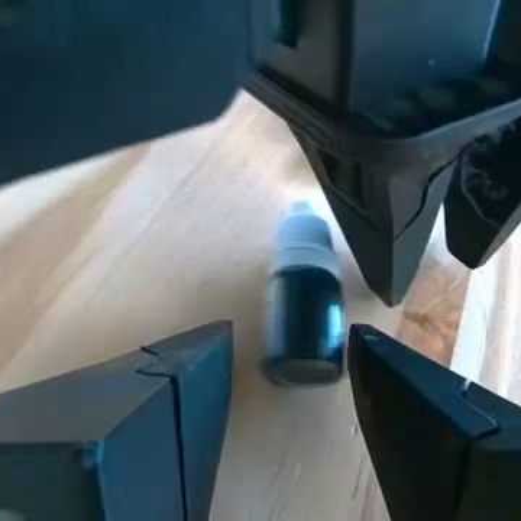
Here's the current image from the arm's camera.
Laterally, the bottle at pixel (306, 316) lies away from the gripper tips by 0.1 centimeters to the right.
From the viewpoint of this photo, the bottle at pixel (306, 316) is 9.9 centimeters away.
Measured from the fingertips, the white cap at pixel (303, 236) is 2.5 centimeters away.
